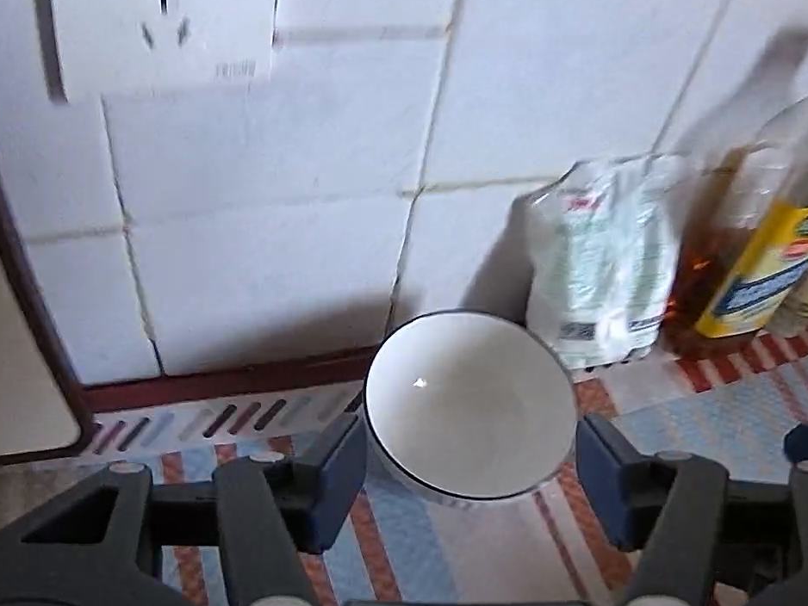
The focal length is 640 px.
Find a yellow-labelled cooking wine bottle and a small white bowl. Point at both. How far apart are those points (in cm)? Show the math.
Yellow-labelled cooking wine bottle: pixel (785, 202), depth ≈ 36.3 cm
Small white bowl: pixel (469, 405), depth ≈ 37.7 cm
Gap across the image ≈ 23.2 cm
Depth gap = 37.7 − 36.3 = 1.4 cm
Distance = √(gap across the image² + depth gap²) = √(23.2² + 1.4²) = 23.2 cm
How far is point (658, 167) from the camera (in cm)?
38.4
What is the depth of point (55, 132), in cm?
22.7
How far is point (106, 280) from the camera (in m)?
0.299
